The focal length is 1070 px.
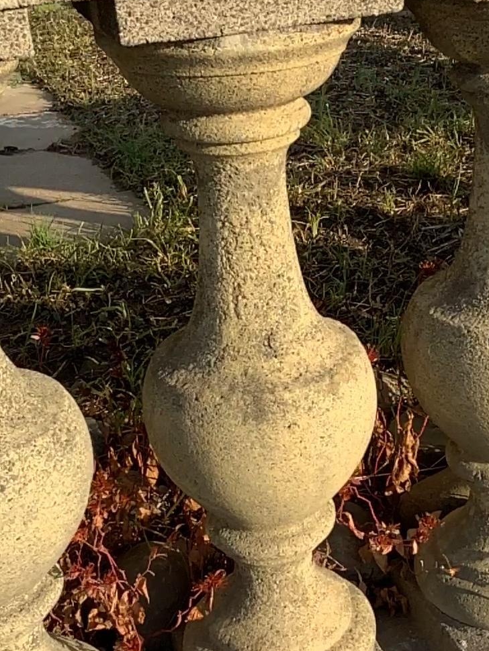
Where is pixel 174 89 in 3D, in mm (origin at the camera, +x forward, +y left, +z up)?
(768, 50, 169)

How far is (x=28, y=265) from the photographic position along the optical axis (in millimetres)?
1941

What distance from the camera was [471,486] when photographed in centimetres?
107

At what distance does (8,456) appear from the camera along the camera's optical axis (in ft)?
2.64

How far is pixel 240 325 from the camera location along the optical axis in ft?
2.83

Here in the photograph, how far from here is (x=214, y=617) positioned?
102cm

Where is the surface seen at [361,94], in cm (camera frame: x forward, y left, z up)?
(291, -32, 63)

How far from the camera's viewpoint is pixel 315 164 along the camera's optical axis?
7.45 ft

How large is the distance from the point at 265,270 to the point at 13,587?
324mm

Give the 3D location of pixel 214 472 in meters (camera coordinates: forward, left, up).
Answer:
(0.87, 0.02, -0.12)

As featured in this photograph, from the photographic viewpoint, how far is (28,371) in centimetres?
114

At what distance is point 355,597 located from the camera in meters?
1.04

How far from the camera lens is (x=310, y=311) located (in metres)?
0.94
